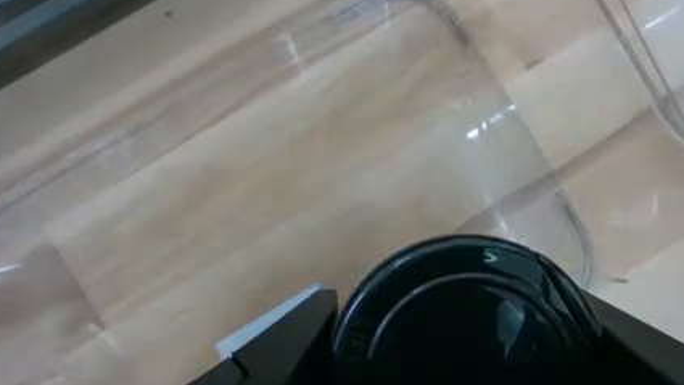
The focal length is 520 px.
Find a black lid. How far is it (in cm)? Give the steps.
Location: (467, 337)
Opposite edges: (333, 368), (596, 368)
Apparent size = 596 − 333 = 263 px
Actual size ≈ 4.1 cm
Distance = focal length × actual size / apparent size = 520 × 4.1 / 263 = 8.1 cm
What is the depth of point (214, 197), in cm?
19.3
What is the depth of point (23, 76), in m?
0.19
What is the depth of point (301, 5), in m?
0.20
